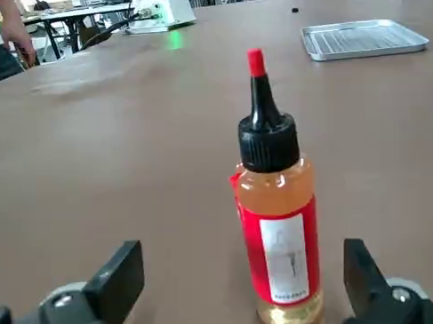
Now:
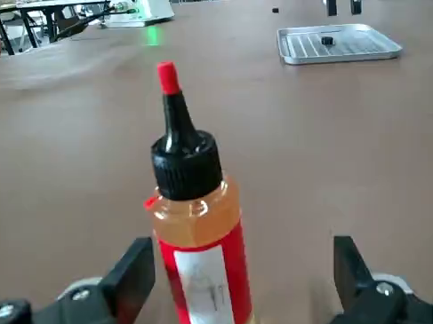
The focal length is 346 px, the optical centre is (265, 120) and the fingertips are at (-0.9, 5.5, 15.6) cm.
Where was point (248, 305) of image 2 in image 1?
[318, 275]
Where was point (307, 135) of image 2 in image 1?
[342, 126]
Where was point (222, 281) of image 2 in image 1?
[301, 247]
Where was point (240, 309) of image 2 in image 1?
[313, 277]
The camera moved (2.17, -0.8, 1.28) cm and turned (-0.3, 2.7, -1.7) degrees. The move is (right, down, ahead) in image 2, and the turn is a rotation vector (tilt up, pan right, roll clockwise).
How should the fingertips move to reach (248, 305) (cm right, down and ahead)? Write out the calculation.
In image 1: (318, 275)
Lens distortion: small
Corrected for the turn = (318, 275) rotated by (0.3, -2.7, 1.7) degrees = (297, 273)
Disparity in x = 297 - 248 = 49 px
Pixels from centre = 297 - 265 = 32 px
Depth = (focal length · move right - pixels from centre · move ahead) / disparity = (346 · 2.17 - 32 · 1.28) / 49 = (750.82 - 40.96) / 49 = 709.86 / 49 = 14.5 cm
Right of the camera = (x - centre x) · depth / focal length = (248 - 265) · 14.5 / 346 = -0.7 cm
Down from the camera = (y - centre y) · depth / focal length = (305 - 120) · 14.5 / 346 = 7.8 cm
From the fingertips = (right, down, depth) - fingertips = (-0.7, 7.8, 14.5) - (-0.9, 5.5, 15.6) = (0.2, 2.3, -1.1) cm
Between the fingers? no
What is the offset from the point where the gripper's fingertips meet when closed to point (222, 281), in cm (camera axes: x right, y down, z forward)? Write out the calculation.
In image 1: (301, 247)
Lens distortion: small
Corrected for the turn = (301, 247) rotated by (0.3, -2.7, 1.7) degrees = (281, 245)
Disparity in x = 281 - 222 = 59 px
Pixels from centre = 281 - 265 = 16 px
Depth = (focal length · move right - pixels from centre · move ahead) / disparity = (346 · 2.17 - 16 · 1.28) / 59 = (750.82 - 20.48) / 59 = 730.34 / 59 = 12.4 cm
Right of the camera = (x - centre x) · depth / focal length = (222 - 265) · 12.4 / 346 = -1.5 cm
Down from the camera = (y - centre y) · depth / focal length = (281 - 120) · 12.4 / 346 = 5.8 cm
From the fingertips = (right, down, depth) - fingertips = (-1.5, 5.8, 12.4) - (-0.9, 5.5, 15.6) = (-0.6, 0.3, -3.2) cm
Between the fingers? maybe
